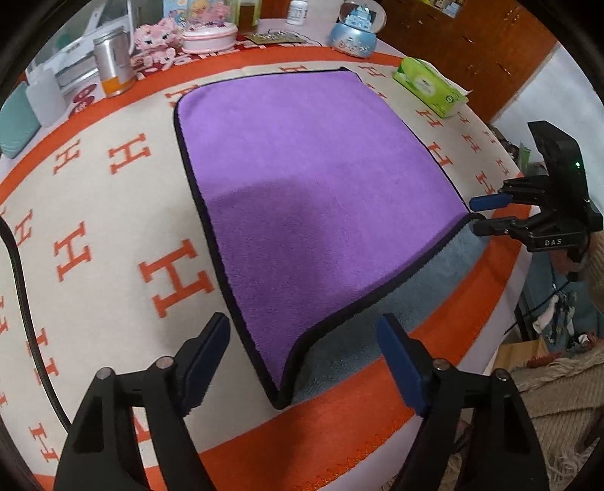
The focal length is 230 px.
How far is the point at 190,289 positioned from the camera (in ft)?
0.480

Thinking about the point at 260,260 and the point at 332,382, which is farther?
the point at 260,260

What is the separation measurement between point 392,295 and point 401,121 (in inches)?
10.04

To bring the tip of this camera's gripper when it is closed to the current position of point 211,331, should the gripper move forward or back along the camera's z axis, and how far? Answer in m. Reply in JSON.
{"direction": "back", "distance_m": 0.039}

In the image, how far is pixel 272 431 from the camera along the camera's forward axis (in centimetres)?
12.4

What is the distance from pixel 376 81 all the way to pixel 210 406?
1.642ft

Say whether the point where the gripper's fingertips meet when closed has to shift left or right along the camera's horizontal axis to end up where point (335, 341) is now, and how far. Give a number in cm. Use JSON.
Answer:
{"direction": "right", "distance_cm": 2.2}

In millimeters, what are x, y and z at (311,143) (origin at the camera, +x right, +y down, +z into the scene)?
(11, -109, 207)

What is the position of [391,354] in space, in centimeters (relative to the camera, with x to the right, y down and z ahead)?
(3.9, 4.2, 8.9)

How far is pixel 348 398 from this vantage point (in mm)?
142

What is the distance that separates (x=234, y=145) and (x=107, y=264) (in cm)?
15.0

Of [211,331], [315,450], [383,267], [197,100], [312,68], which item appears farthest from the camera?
[312,68]

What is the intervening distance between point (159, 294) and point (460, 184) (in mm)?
365

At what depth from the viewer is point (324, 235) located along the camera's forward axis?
0.578 ft

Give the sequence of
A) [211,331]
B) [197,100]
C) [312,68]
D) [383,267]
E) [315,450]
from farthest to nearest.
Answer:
1. [312,68]
2. [197,100]
3. [383,267]
4. [315,450]
5. [211,331]

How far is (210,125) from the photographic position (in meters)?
0.192

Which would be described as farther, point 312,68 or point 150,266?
point 312,68

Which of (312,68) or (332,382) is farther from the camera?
(312,68)

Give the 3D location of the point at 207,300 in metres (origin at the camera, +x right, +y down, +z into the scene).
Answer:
(-0.063, 0.030, 0.147)

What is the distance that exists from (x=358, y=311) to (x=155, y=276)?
5.66 inches

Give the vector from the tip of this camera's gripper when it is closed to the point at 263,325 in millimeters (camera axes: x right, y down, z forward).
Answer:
(-24, 10, 15)

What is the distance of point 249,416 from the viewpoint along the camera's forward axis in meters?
0.126

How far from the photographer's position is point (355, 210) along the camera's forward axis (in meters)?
0.191

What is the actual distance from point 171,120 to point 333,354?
0.886 ft

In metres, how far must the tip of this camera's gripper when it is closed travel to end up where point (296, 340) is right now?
0.026

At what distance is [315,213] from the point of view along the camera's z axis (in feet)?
0.595

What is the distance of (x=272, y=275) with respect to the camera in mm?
158
